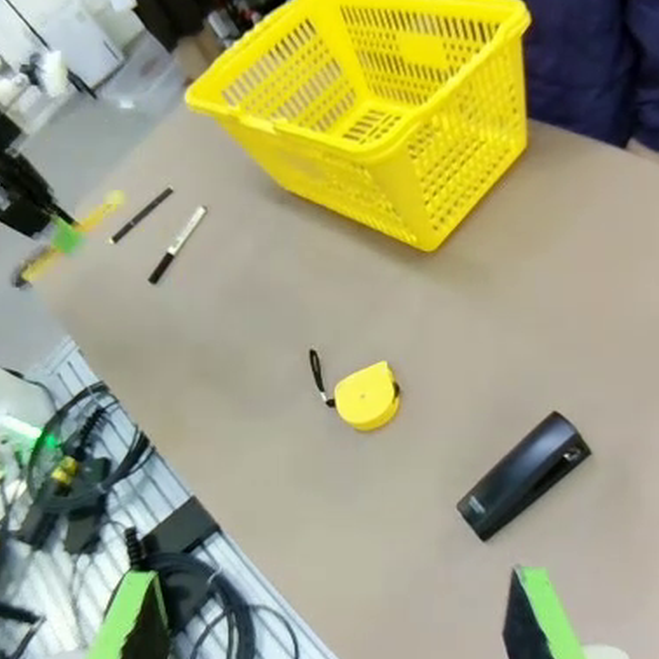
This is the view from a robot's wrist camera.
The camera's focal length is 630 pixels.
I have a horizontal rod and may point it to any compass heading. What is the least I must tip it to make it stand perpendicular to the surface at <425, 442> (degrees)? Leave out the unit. 90
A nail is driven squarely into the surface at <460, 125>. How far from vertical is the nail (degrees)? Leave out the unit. 79
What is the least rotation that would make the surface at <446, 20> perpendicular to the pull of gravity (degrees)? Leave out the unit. 87
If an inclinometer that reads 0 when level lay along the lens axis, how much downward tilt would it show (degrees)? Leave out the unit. 48
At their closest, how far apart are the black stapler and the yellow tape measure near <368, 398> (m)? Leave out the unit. 0.125
